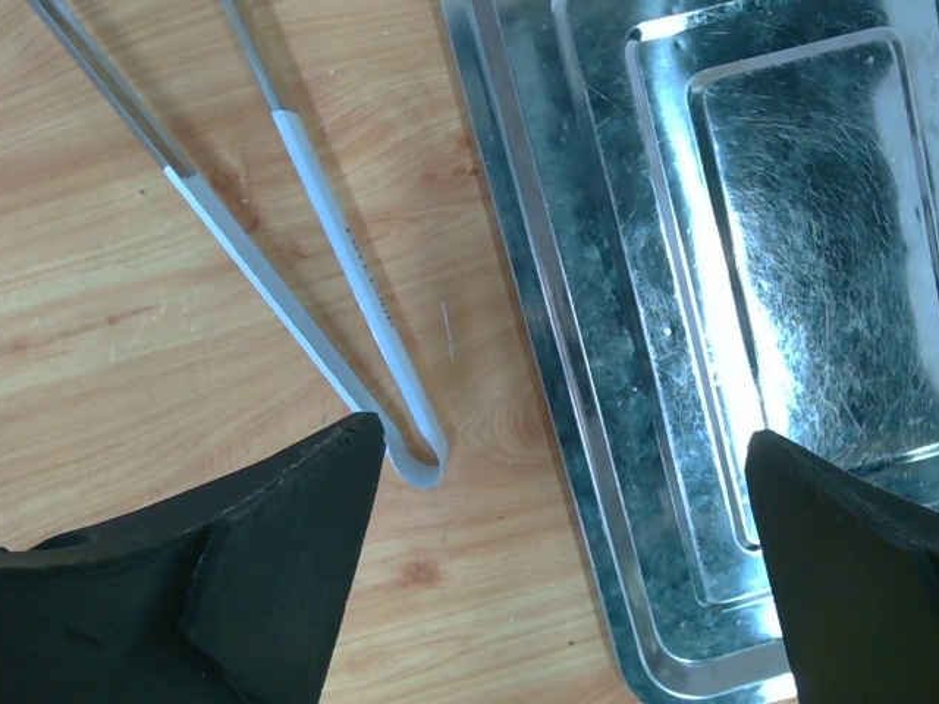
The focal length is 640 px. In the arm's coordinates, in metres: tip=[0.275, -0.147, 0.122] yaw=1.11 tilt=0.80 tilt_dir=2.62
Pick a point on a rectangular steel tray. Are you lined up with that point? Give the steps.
Rectangular steel tray: pixel (820, 184)
Where the gripper would land, going straight down: (549, 384)
Error right in the picture ≈ 0.108 m
Error up in the picture ≈ 0.083 m
Picture right, in the arm's axes = (cos(yaw), sin(yaw)) = (cos(1.11), sin(1.11)) = (0.445, 0.896)
Picture up, in the arm's axes = (-sin(yaw), cos(yaw)) = (-0.896, 0.445)
Move = error right × picture right + error up × picture up = 0.108 × (0.445, 0.896) + 0.083 × (-0.896, 0.445) = (-0.026, 0.134) m
New position = tip + move = (0.275, -0.147) + (-0.026, 0.134) = (0.249, -0.013) m
Length of the move = √((-0.026)² + 0.134²) = 0.136 m
Lined up (within 0.02 m)? 0.136 ≥ 0.02, so no
